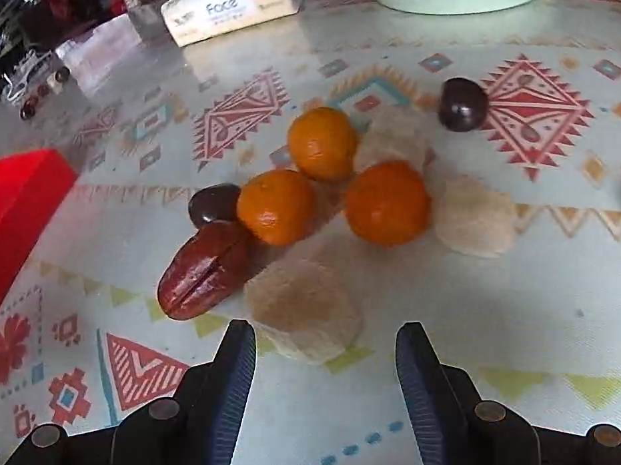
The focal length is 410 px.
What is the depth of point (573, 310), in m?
0.123
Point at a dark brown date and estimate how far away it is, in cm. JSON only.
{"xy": [208, 269], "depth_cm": 15.4}
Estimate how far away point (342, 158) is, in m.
0.175
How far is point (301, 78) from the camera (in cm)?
27.4
